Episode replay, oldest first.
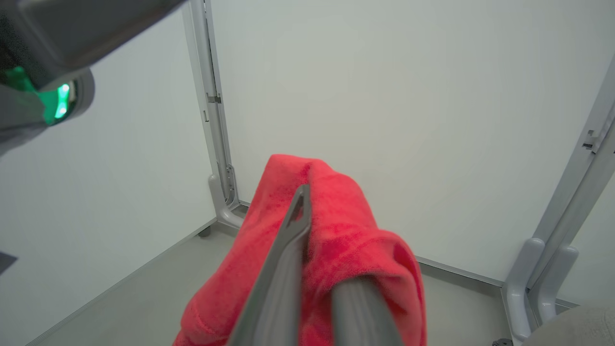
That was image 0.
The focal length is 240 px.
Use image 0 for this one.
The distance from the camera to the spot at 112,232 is 22.6 in.
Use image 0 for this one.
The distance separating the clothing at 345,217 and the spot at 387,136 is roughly 22.7 in.
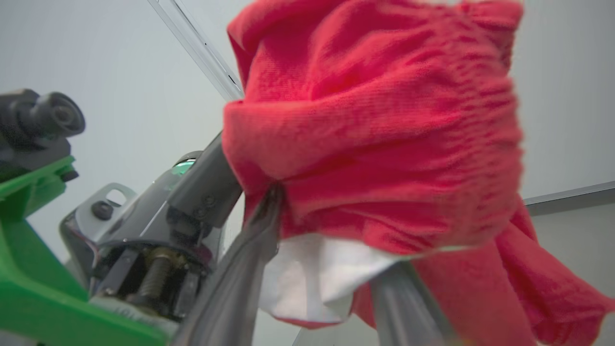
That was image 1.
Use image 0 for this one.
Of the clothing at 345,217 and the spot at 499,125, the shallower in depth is the clothing at 345,217.
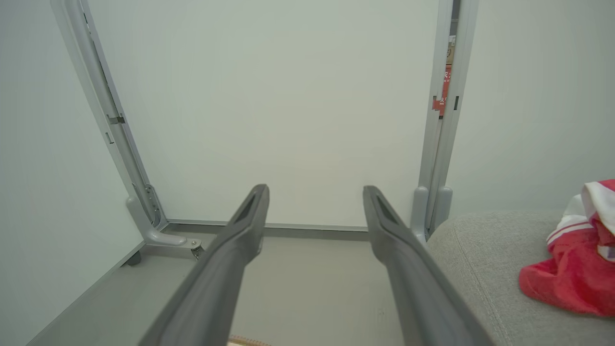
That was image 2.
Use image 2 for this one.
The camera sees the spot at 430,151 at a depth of 26.2 in.
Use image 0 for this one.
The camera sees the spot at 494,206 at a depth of 22.1 in.
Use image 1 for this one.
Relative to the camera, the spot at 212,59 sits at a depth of 30.7 in.
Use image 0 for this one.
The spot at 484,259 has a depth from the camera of 24.3 in.
